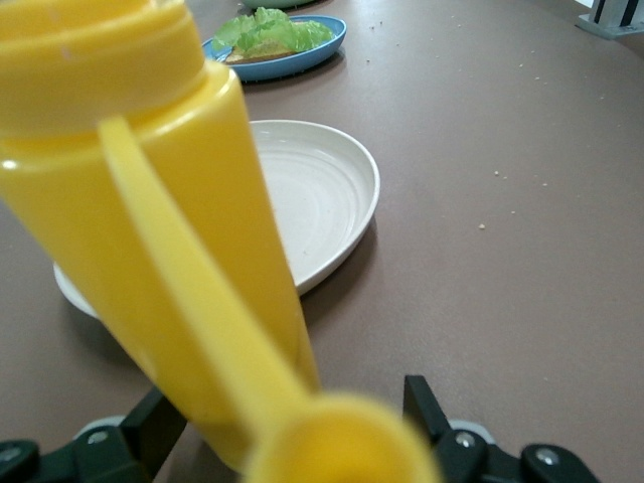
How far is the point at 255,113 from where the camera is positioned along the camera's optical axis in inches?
15.58

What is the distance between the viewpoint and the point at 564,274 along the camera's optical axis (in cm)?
19.5

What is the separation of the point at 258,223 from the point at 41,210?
4.4 cm

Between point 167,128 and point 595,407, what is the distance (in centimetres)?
17.5

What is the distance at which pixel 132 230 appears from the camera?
0.236 ft

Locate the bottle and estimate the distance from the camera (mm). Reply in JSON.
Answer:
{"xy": [181, 231], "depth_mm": 73}

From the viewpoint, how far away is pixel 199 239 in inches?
3.16

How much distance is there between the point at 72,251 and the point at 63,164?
1.8cm

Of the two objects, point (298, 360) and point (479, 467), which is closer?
point (479, 467)

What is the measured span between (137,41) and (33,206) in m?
0.04

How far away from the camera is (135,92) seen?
6.7cm

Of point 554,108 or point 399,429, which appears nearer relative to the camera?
point 399,429

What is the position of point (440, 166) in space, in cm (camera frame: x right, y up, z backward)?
(8.3, 5.5, -28.0)

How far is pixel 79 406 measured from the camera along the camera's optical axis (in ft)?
0.58

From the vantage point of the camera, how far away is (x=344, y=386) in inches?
6.58

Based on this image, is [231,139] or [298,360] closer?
[231,139]

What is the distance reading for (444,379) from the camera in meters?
0.16

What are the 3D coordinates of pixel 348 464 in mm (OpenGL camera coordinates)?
(6, -55, -96)
